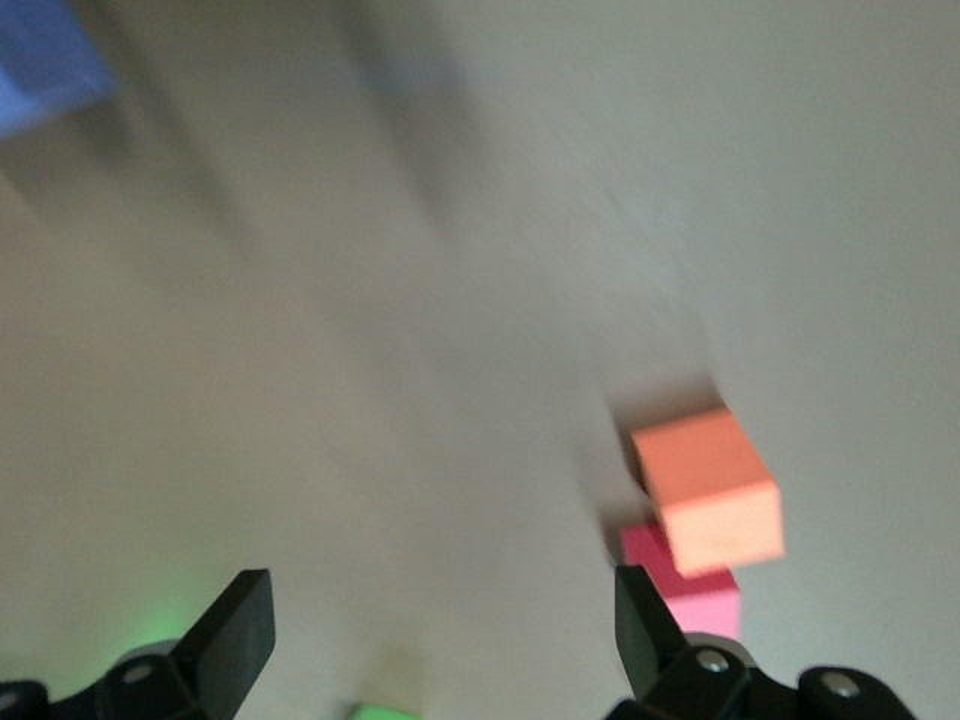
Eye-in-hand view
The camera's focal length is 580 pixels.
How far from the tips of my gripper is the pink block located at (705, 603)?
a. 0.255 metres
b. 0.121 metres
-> a
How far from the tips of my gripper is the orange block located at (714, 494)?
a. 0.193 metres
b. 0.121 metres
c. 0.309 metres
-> a
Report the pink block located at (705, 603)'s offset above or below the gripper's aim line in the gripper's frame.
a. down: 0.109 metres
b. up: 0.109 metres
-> a
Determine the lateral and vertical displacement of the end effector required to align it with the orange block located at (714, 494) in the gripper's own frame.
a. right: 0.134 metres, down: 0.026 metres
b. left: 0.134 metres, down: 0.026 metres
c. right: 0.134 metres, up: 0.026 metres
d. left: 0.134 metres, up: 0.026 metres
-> a
